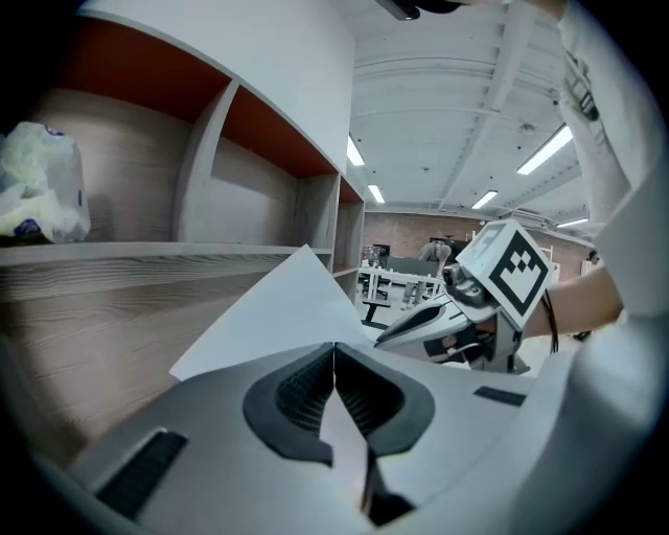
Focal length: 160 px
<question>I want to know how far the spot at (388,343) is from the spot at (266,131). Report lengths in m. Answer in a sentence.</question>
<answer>Going straight from the spot at (388,343) to the spot at (266,131) covers 0.38 m.</answer>
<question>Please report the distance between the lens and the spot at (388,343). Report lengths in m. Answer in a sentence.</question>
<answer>Seen from the camera, the spot at (388,343) lies at a depth of 0.15 m.</answer>
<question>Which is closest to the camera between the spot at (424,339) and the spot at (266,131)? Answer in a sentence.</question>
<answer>When the spot at (424,339) and the spot at (266,131) are compared by distance to the camera, the closer is the spot at (424,339).</answer>
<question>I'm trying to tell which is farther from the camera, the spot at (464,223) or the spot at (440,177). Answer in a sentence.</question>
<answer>Of the spot at (464,223) and the spot at (440,177), the camera is farther from the spot at (464,223).</answer>
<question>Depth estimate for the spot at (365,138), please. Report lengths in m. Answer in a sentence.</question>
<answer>From the lens, the spot at (365,138) is about 2.20 m away.</answer>
